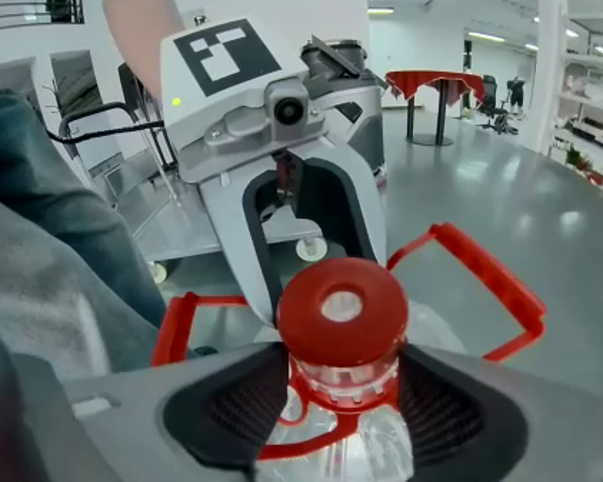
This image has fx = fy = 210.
(1) I'd like to know the distance between the cap at (342, 312) and the spot at pixel (499, 210). Give it in millimetres. Roughly is fine. Number only.
Solution: 1354
(2) I'd like to know the distance between the spot at pixel (459, 196) and the spot at pixel (162, 185). Give it in millimetres. Roughly is fine. Number only.
Solution: 3034
(3) I'd like to know the distance between the spot at pixel (223, 275) and the spot at pixel (230, 126). Give it in millimetres. Roughly is fine. Number only.
Solution: 901
(4) I'd like to know the distance between the spot at pixel (349, 293) and the spot at pixel (430, 196). Give it in millimetres. Roughly is fine. Number only.
Solution: 1299
(5) I'm checking: the cap at (342, 312) further than 40 millimeters from the camera? True or false?
Solution: true
(6) distance from camera to the spot at pixel (223, 275), in millimetres? Roughly is fine. Number only.
Solution: 950
